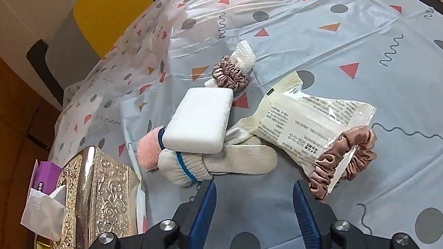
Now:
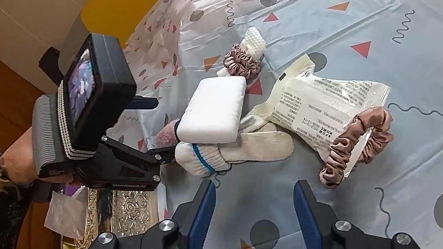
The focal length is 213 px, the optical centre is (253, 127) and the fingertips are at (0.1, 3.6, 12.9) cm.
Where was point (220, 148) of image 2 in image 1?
[204, 158]
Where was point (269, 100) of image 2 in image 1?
[255, 114]
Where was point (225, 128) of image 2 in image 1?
[211, 138]
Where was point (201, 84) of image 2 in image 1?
[189, 93]
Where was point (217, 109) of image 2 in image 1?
[204, 119]
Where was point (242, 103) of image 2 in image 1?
[228, 115]
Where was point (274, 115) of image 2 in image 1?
[259, 129]
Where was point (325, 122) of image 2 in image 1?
[311, 138]
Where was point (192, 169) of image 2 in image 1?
[174, 178]
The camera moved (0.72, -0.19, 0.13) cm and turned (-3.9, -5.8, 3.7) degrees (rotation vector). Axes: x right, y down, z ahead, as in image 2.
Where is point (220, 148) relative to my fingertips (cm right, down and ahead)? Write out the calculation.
Match in image 1: (204, 158)
Lens distortion: small
Corrected for the turn = (204, 158) rotated by (3.9, 5.8, -3.7) degrees = (228, 145)
Shift in x = 228 - 220 = 8 px, too small to triangulate
Depth ≈ 22.0 cm
Right of the camera = (x - centre x) × depth / focal length = (220 - 253) × 22.0 / 213 = -3.4 cm
Down from the camera = (y - centre y) × depth / focal length = (148 - 127) × 22.0 / 213 = 2.2 cm
From the fingertips = (right, down, depth) - fingertips = (-3.4, 2.2, 22.0) - (0.1, 3.6, 12.9) = (-3.5, -1.4, 9.1) cm
Between the fingers? no
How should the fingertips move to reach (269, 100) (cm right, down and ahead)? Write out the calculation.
Match in image 1: (255, 114)
Lens distortion: small
Corrected for the turn = (255, 114) rotated by (3.9, 5.8, -3.7) degrees = (275, 98)
Shift in x = 275 - 269 = 6 px, too small to triangulate
Depth ≈ 21.8 cm
Right of the camera = (x - centre x) × depth / focal length = (269 - 253) × 21.8 / 213 = 1.6 cm
Down from the camera = (y - centre y) × depth / focal length = (100 - 127) × 21.8 / 213 = -2.8 cm
From the fingertips = (right, down, depth) - fingertips = (1.6, -2.8, 21.8) - (0.1, 3.6, 12.9) = (1.5, -6.4, 8.9) cm
Between the fingers? no
